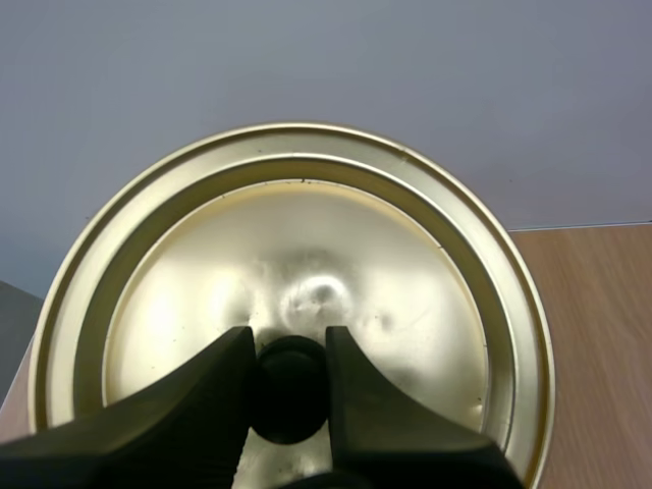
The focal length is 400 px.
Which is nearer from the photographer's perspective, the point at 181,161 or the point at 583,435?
the point at 181,161

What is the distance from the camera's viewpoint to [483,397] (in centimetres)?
14.1

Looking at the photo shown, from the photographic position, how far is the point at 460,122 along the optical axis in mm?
212

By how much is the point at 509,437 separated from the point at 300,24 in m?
0.177

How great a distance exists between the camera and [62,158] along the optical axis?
0.801 ft

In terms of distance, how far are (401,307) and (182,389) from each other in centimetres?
8.8

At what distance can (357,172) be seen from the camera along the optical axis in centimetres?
14.9

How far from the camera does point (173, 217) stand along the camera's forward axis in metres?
0.153

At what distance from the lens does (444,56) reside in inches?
6.99

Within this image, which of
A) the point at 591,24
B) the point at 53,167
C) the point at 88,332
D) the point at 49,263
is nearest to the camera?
the point at 88,332

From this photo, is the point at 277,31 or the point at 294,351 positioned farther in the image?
the point at 277,31

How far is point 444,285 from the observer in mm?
149

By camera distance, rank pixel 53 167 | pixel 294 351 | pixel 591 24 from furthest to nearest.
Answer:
pixel 53 167 > pixel 591 24 > pixel 294 351

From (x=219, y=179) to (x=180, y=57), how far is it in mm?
73

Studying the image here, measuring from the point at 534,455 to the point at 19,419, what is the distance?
0.341 m

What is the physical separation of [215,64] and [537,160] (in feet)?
0.617

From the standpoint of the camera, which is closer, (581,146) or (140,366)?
(140,366)

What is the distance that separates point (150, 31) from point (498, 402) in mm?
204

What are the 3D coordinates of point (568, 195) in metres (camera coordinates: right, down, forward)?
(0.159, -0.033, 0.265)

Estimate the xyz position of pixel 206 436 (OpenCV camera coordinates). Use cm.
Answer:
(-2.6, 4.0, 8.2)

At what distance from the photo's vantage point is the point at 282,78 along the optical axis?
190 millimetres

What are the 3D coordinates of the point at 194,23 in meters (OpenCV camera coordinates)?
(-0.059, -0.093, 0.167)

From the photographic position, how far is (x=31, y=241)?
340 mm
